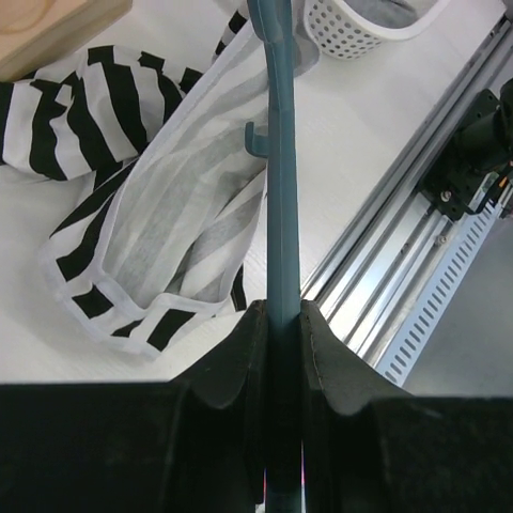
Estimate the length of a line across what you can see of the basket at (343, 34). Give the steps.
Real span ≈ 12.1 cm
Edges: (307, 29), (423, 29)
Span in the image = 423 - 307 = 116 px
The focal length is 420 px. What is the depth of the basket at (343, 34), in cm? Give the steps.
Depth = focal length * real span / span in the image = 420 * 12.1 / 116 = 43.8 cm
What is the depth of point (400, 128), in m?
0.509
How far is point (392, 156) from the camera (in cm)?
49.9
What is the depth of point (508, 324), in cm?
52.8
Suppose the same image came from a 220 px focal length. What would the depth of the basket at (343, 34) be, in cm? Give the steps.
Depth = focal length * real span / span in the image = 220 * 12.1 / 116 = 22.9 cm
